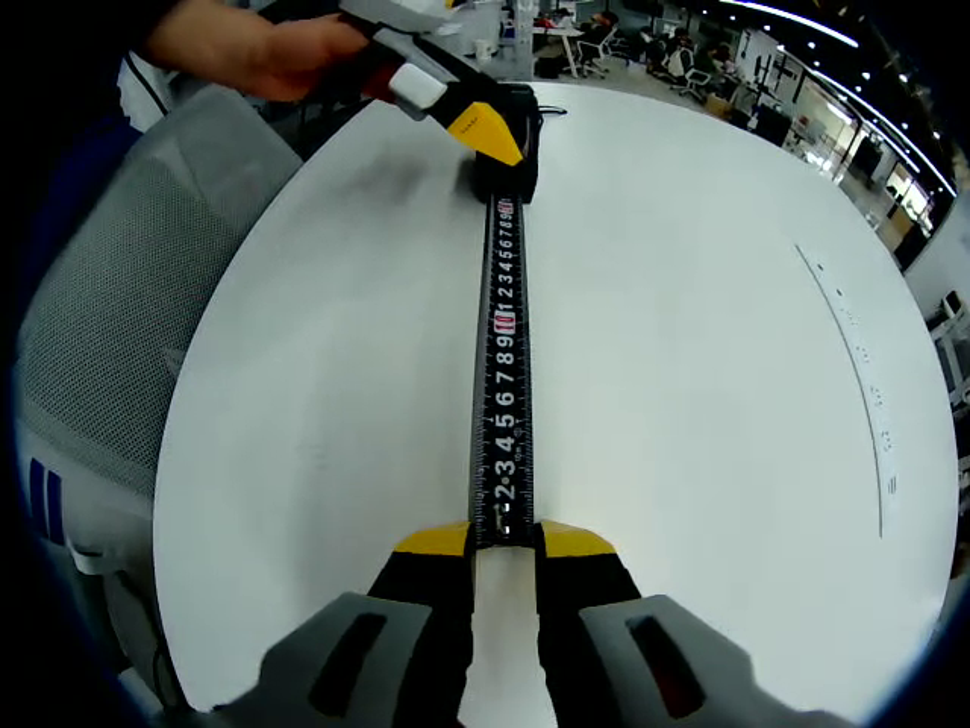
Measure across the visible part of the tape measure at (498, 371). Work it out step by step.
Physical size ≈ 2.3 cm
Endpoints: (476, 371), (529, 371)
Size in pixels = 529 - 476 = 53 px
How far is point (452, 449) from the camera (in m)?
0.142
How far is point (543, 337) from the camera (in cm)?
16.6
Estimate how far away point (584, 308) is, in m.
0.173
